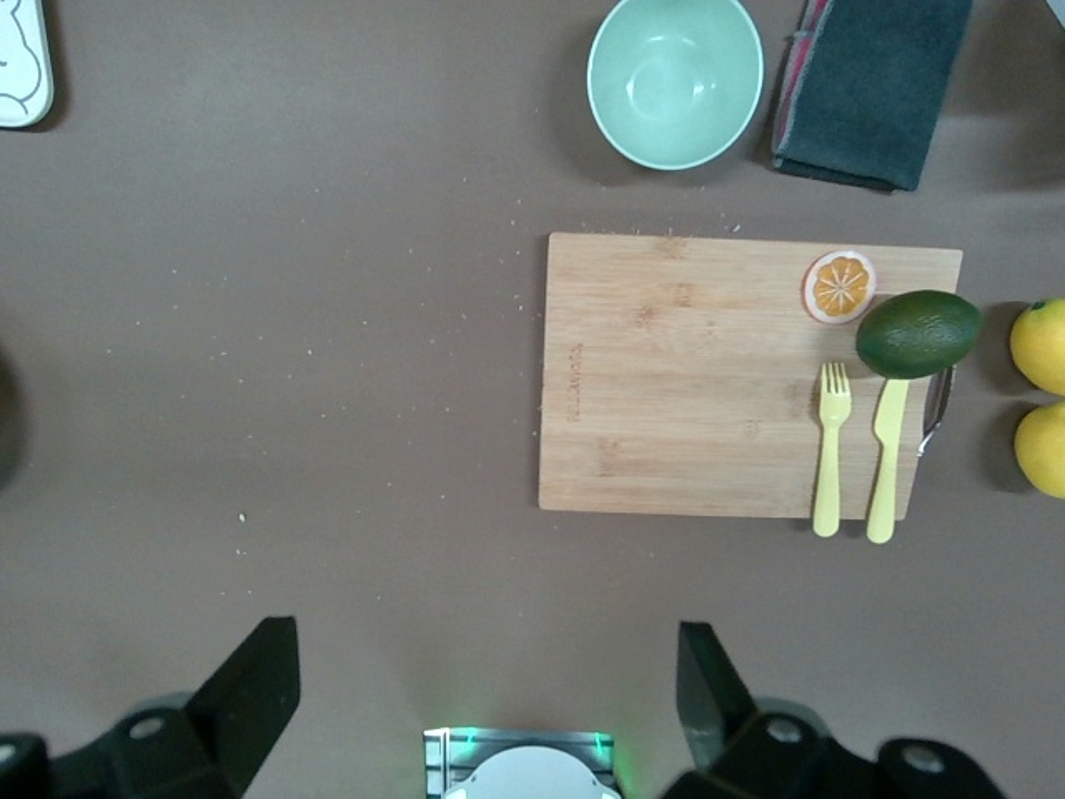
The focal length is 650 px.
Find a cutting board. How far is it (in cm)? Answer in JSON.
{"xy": [686, 350], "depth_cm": 52.7}
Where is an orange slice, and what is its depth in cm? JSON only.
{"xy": [841, 278], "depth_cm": 50.5}
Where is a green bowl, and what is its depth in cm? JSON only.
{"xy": [674, 65], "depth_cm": 46.8}
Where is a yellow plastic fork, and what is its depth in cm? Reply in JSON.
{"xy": [834, 408], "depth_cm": 52.8}
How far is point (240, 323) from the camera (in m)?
0.54
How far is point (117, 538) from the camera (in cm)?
60.0
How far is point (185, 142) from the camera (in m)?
0.50
